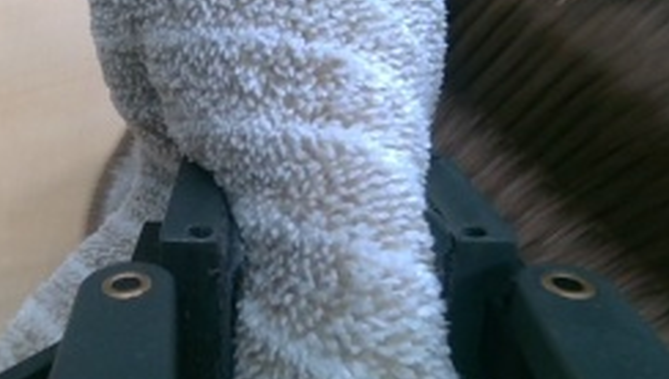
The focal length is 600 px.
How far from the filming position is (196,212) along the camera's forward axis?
0.081 meters

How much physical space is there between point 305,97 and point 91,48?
7.30 inches

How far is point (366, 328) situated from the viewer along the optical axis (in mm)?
77

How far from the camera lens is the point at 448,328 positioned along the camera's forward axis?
3.23 inches

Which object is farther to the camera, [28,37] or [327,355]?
[28,37]

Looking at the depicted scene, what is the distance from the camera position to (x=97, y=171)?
0.198 m

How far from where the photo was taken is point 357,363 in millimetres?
76

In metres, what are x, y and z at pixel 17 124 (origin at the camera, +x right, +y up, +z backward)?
(-0.114, 0.023, -0.200)

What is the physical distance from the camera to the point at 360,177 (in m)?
0.082

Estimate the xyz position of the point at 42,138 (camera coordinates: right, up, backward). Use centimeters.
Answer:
(-10.4, 1.8, -19.9)

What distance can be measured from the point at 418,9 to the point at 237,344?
58 millimetres

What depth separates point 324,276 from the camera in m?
0.079

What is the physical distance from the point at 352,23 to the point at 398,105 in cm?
1.4

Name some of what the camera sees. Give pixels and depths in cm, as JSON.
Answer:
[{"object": "towel", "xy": [283, 75], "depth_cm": 8.4}]

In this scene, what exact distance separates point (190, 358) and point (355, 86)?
0.043 meters

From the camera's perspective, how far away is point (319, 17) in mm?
86

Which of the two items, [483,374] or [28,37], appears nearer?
[483,374]
